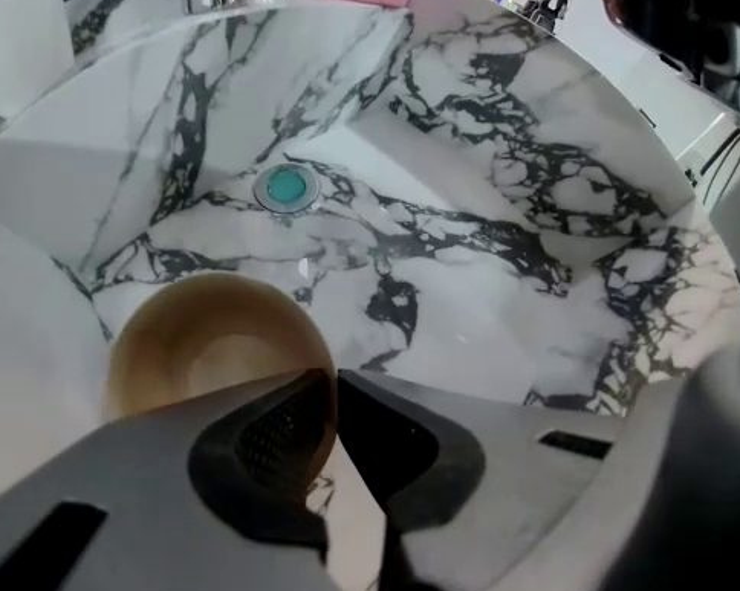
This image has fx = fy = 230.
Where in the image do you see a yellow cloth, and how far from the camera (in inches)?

not in this picture

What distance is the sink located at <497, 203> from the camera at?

approx. 9.3 inches

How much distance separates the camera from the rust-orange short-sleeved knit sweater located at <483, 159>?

no rust-orange short-sleeved knit sweater visible

